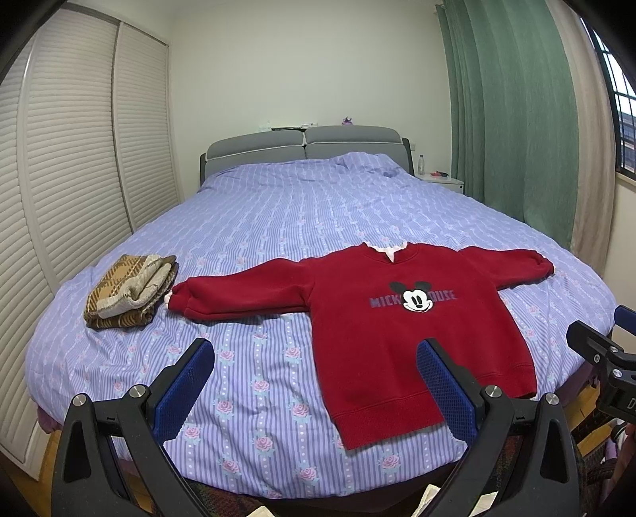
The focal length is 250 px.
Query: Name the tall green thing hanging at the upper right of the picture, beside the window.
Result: It is a curtain.
Query: how far away is the folded brown plaid garment near (133, 290) from the camera in this shot
Roughly is fine.
Result: 38 centimeters
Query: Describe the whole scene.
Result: A bedroom is seen from the foot of a bed with a grey headboard and a lilac striped, flowered cover. A red Mickey Mouse sweatshirt is spread out on the bed, with a folded brown patterned item to its left. Black robot grippers with blue pads reach in from the bottom and right, with white louvred doors on the left and a green curtain by a window on the right.
Query: Are the camera and the small red Mickey Mouse sweatshirt near (390, 330) less than 44 centimeters apart? Return a boolean.
Result: true
Query: Relative to the camera, is the purple striped bedspread near (278, 223) nearer than the surface at (175, 294)? Return a boolean.
Result: false
Query: Along the viewing direction, how far away is the surface at (449, 148)? Roughly is fine.
Result: 209 centimeters
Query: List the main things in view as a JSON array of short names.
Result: ["bed", "grey headboard", "lilac striped bedspread", "red sweatshirt", "folded brown patterned item", "white louvred doors", "green curtain", "beige curtain", "window", "white bedside table", "black grippers with blue pads"]
